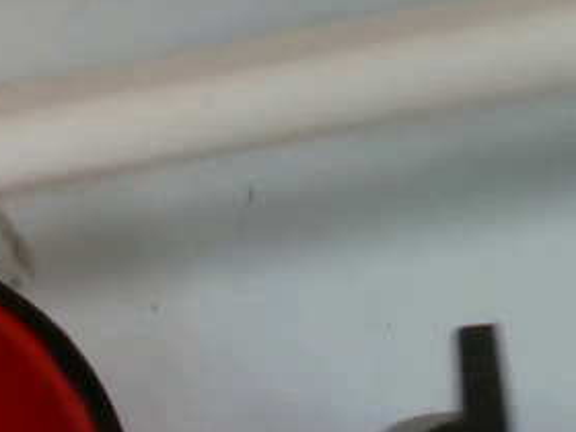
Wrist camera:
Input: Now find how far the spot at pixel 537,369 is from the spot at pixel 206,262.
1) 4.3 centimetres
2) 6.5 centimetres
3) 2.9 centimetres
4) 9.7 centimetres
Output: 4)
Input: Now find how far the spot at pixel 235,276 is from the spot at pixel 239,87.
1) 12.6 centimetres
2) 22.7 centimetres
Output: 1)
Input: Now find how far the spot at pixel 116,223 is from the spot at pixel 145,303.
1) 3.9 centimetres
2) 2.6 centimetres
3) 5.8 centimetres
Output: 2)
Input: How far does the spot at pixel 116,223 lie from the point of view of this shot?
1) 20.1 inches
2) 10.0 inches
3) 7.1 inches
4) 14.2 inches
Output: 4)
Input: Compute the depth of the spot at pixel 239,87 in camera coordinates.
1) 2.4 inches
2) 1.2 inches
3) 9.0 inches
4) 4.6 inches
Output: 3)
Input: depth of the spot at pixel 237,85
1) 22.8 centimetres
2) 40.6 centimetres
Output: 1)
